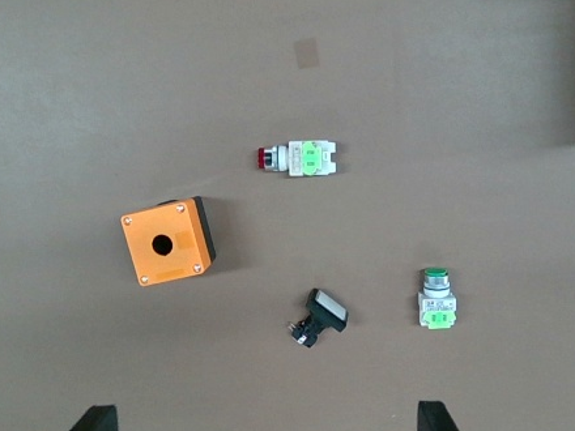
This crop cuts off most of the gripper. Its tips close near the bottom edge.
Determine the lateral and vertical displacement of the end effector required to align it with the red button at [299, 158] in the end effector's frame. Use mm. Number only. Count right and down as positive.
6, -95

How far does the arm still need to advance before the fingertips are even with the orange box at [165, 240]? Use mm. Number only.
362

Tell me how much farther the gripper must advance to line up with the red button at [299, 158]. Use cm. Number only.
38.0

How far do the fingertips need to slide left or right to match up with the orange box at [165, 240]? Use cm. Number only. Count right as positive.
-13.3

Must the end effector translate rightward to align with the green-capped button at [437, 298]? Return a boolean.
True

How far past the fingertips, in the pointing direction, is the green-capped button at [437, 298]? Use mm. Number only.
387

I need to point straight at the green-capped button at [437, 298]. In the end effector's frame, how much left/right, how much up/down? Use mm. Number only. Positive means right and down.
156, 57

